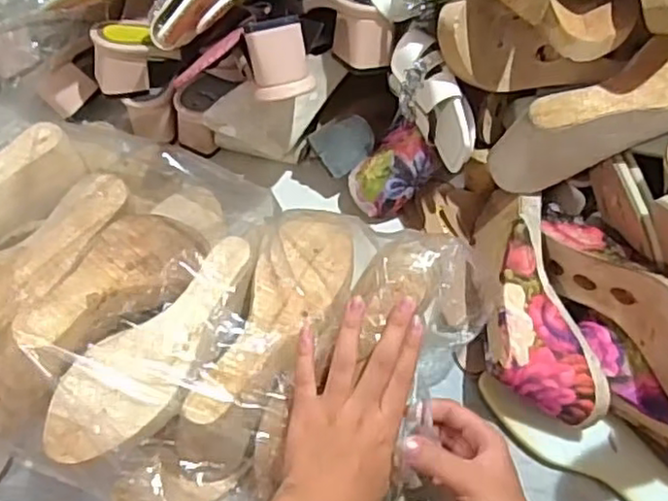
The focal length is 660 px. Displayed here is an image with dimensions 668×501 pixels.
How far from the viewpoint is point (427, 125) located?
619mm

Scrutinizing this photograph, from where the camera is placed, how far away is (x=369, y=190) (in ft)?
2.14

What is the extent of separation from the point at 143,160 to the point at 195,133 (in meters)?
0.09

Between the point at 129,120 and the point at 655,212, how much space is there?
1.753 ft

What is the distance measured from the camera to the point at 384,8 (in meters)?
0.57

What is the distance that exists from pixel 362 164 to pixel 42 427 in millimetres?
364

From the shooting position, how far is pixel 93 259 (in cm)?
51.0

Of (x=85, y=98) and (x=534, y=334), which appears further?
(x=85, y=98)

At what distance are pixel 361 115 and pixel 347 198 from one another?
0.09 m

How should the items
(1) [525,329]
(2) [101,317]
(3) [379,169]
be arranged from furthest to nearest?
(3) [379,169] → (1) [525,329] → (2) [101,317]

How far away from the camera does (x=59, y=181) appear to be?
1.956 ft

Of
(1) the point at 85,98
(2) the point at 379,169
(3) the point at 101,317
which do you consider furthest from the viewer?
(1) the point at 85,98

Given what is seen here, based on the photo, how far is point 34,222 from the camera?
588 millimetres

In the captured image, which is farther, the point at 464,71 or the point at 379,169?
the point at 379,169

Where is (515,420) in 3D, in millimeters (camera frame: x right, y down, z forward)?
(154, 143, 573)

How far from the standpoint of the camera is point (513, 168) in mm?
582

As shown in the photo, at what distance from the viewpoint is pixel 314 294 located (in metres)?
0.51

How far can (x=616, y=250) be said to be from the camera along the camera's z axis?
574 millimetres

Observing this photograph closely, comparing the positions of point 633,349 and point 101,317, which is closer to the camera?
point 101,317

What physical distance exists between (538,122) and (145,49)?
389 mm

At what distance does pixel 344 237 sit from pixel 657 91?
28.8 centimetres

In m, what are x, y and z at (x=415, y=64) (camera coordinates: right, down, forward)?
(0.072, -0.165, 0.572)

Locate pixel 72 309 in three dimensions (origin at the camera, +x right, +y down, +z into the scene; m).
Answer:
(-0.183, 0.040, 0.474)
